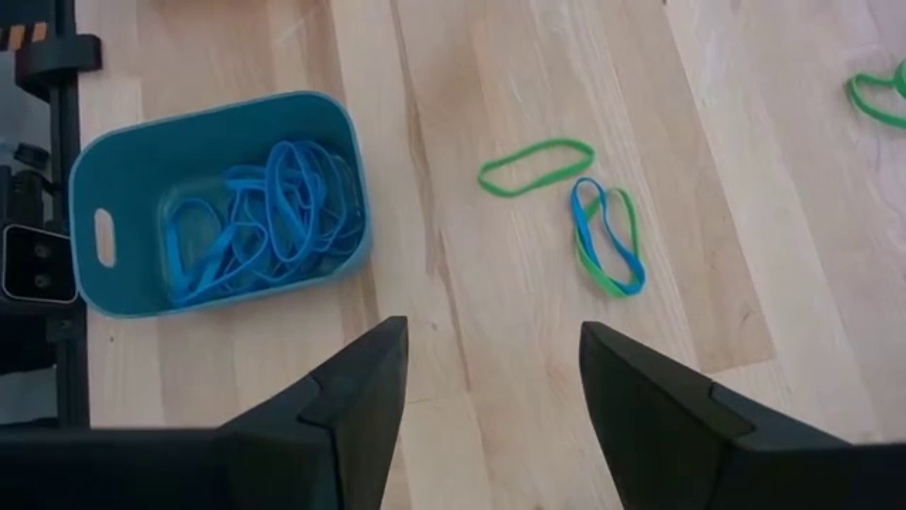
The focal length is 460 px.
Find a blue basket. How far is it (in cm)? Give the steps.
Position in the image: (98, 156)
Opposite edges: (196, 114), (235, 299)
Span in the image = sqrt((235 - 196)**2 + (299 - 114)**2) = 189 px
Real span ~ 10.7 cm
Distance from the camera = focal length * real span / span in the image = 460 * 10.7 / 189 = 26.0 cm
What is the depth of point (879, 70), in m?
0.313
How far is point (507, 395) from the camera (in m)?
0.276
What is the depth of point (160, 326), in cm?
28.7
